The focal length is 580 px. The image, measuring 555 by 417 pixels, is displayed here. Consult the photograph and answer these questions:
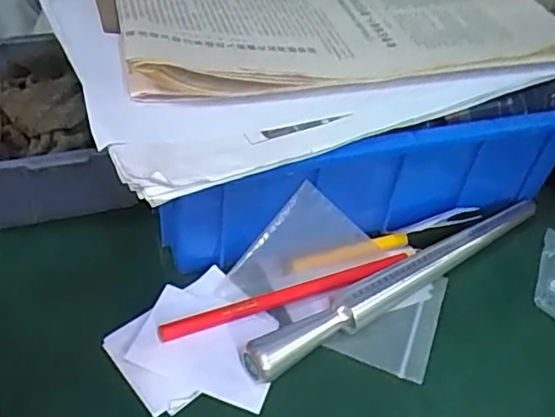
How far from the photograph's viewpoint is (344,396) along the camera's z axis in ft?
0.983

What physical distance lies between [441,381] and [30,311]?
22.6cm

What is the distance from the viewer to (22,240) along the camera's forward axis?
1.178ft

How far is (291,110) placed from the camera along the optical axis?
316mm

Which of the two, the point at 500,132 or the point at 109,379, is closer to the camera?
the point at 109,379

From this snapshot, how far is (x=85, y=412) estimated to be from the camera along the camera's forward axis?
10.98 inches

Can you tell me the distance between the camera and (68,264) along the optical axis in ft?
1.143

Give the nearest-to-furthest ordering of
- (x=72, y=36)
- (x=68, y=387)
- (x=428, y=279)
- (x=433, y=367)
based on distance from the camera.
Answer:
(x=68, y=387)
(x=433, y=367)
(x=428, y=279)
(x=72, y=36)

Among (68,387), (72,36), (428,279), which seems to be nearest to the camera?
(68,387)

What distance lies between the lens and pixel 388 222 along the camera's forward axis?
1.227 feet

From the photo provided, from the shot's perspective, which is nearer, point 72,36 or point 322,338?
point 322,338

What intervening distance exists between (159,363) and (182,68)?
15.4cm

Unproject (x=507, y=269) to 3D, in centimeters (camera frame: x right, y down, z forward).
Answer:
(14.8, 3.9, 37.3)

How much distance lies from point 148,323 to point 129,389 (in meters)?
0.037

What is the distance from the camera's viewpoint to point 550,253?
369 mm

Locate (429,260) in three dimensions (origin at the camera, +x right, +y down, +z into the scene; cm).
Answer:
(9.1, 3.1, 34.8)

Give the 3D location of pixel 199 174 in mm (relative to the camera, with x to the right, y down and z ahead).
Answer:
(-37, -16, 274)

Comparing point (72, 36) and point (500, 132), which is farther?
point (72, 36)

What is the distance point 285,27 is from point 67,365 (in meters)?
0.229

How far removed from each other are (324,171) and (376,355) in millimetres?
105

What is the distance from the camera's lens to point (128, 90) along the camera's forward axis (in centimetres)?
31.6

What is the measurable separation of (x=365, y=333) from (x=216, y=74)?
0.167m

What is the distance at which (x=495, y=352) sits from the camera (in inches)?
13.01
